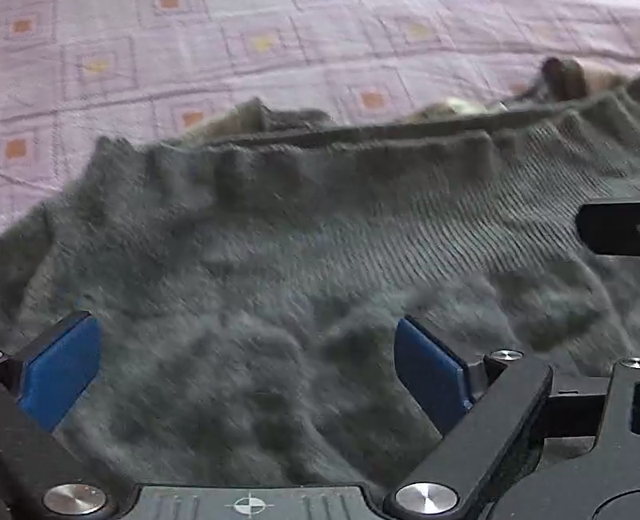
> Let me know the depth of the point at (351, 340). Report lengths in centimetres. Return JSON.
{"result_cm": 20.4}
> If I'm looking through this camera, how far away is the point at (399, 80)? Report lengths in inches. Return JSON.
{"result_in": 11.2}
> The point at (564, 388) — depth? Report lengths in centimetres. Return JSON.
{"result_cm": 9.6}
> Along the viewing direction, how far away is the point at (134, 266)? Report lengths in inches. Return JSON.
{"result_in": 8.4}
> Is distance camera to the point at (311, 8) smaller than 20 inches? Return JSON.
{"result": true}
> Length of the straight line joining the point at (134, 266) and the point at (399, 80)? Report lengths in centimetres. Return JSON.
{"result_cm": 15.8}
